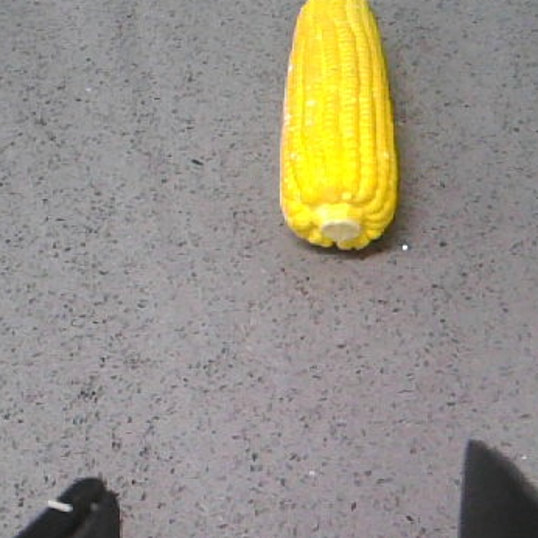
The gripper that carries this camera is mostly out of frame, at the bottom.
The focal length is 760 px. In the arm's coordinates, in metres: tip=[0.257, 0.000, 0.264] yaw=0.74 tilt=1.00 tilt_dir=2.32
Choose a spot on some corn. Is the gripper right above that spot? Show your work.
Corn: at (338, 131)
Where the gripper would land: below the picture
Offset right in the picture ≈ 0.021 m
Offset up in the picture ≈ 0.215 m
Picture right, in the arm's axes = (cos(yaw), sin(yaw)) = (cos(0.74), sin(0.74)) = (0.738, 0.674)
Picture up, in the arm's axes = (-sin(yaw), cos(yaw)) = (-0.674, 0.738)
Move = offset right × picture right + offset up × picture up = 0.021 × (0.738, 0.674) + 0.215 × (-0.674, 0.738) = (-0.129, 0.173) m
New position = tip + move = (0.257, 0.000) + (-0.129, 0.173) = (0.128, 0.173) m
Length of the move = √((-0.129)² + 0.173²) = 0.216 m
Lined up (within 0.02 m)? 0.216 ≥ 0.02, so no
